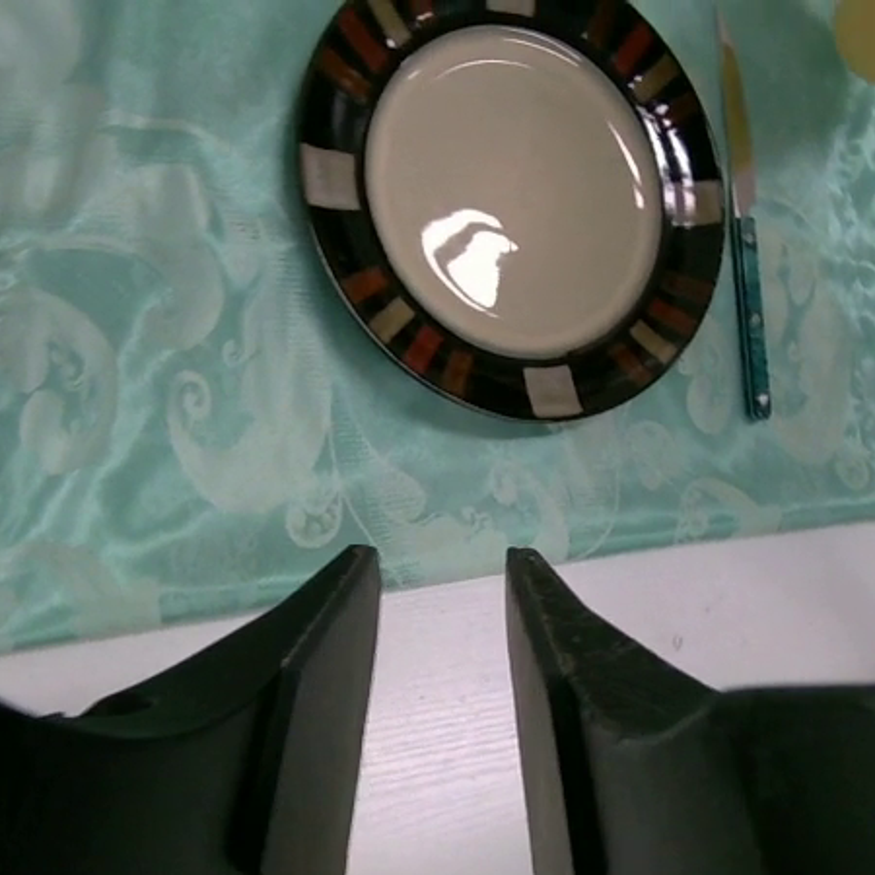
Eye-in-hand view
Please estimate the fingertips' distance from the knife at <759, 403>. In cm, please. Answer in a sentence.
The distance from the fingertips to the knife at <759, 403> is 33.1 cm.
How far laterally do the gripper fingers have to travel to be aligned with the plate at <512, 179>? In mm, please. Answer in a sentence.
Measured left/right from the fingertips, the plate at <512, 179> sits 28 mm right.
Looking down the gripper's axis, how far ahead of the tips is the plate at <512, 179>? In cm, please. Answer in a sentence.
Depth-wise, along the approach, the plate at <512, 179> lies in front of the fingers by 26.0 cm.
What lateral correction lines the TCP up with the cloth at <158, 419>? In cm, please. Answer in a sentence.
Taken left-right from the claw, the cloth at <158, 419> is located 11.8 cm left.
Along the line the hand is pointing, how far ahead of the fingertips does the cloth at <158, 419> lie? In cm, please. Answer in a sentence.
Depth-wise, along the approach, the cloth at <158, 419> lies in front of the fingers by 12.9 cm.
